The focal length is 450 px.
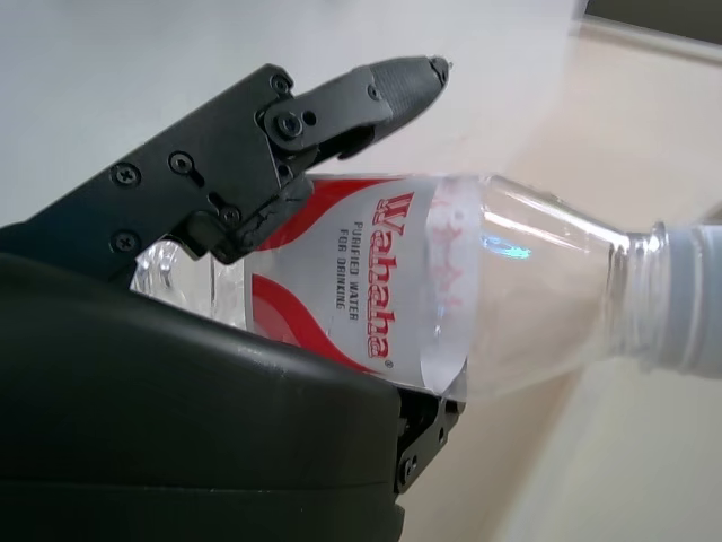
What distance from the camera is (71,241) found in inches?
2.64

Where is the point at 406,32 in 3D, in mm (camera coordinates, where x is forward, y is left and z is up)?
(348, -29, 190)

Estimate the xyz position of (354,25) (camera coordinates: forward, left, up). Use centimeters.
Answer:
(29.8, 1.1, 16.7)

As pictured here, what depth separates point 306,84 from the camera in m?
0.28

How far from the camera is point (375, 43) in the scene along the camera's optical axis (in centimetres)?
32.3

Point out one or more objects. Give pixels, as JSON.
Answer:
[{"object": "bottle", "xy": [451, 282]}]

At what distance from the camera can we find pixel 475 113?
1.751ft

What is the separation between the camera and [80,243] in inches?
2.66

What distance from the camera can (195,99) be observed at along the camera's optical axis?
0.23m

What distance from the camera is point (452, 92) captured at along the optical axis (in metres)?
0.46

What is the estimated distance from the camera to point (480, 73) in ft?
1.62
